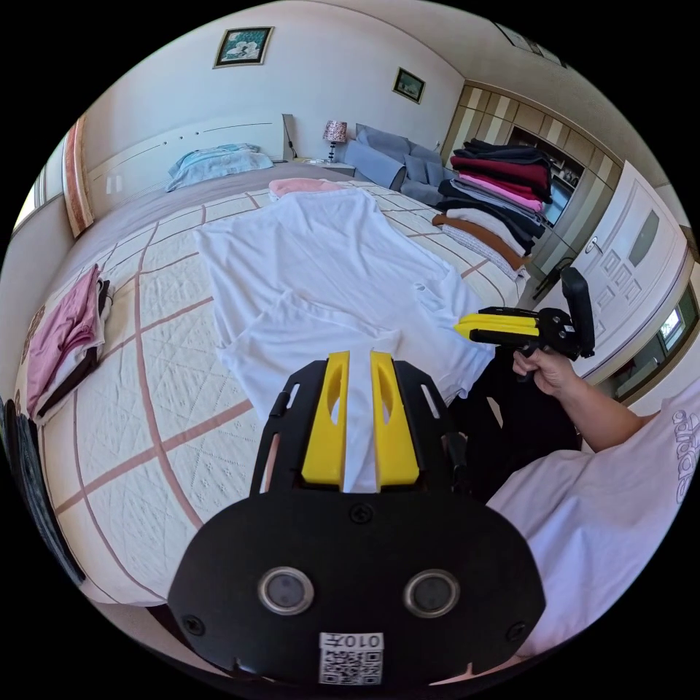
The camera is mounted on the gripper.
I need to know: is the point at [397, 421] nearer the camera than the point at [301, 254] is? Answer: Yes
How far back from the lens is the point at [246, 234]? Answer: 47 centimeters
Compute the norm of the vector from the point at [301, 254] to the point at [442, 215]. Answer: 70 centimeters
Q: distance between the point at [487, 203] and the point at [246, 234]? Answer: 83 centimeters
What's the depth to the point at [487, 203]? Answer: 53 centimeters
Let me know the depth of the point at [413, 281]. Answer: 44 centimeters
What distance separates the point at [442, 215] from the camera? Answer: 72 centimeters
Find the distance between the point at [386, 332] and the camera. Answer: 34 centimeters
